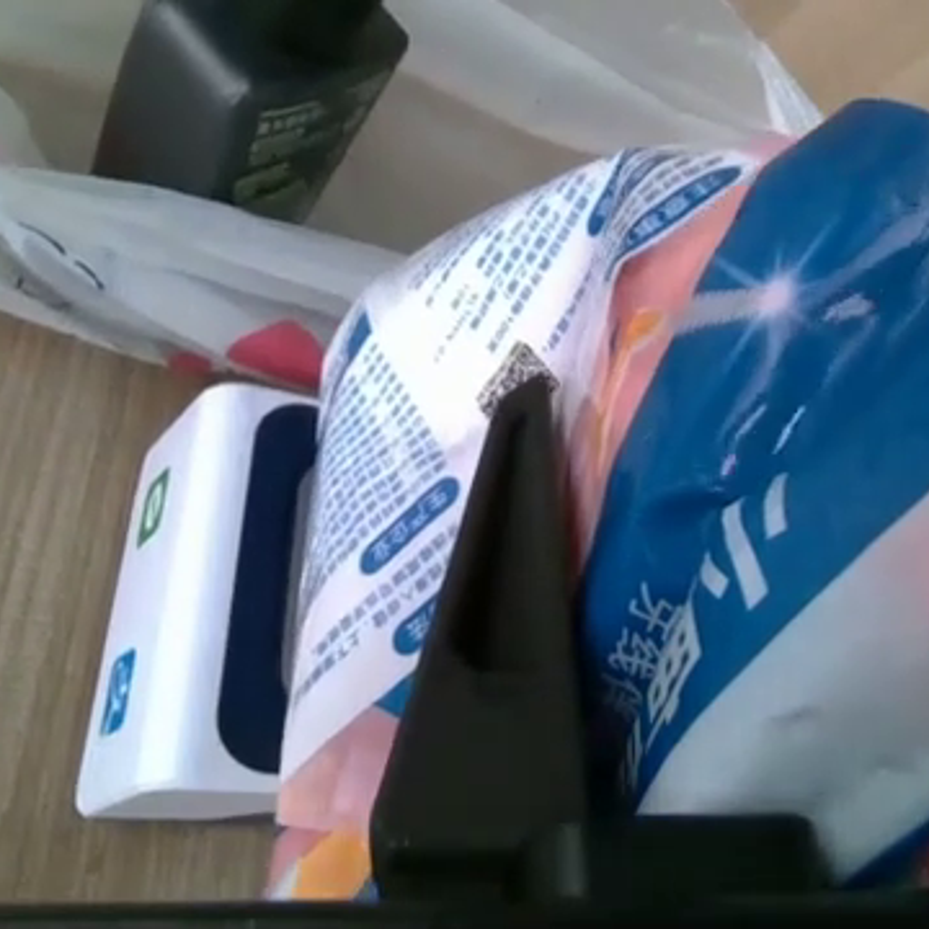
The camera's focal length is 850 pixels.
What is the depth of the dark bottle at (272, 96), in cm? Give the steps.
Real size ≈ 5.9 cm
Edge pixels: (122, 58), (364, 120)
Apparent size = √((364 - 122)² + (120 - 58)²) = 250 px
Depth = focal length · real size / apparent size = 850 · 5.9 / 250 = 20.1 cm
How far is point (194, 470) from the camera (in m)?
0.174
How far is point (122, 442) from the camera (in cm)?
22.1
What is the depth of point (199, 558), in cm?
16.9
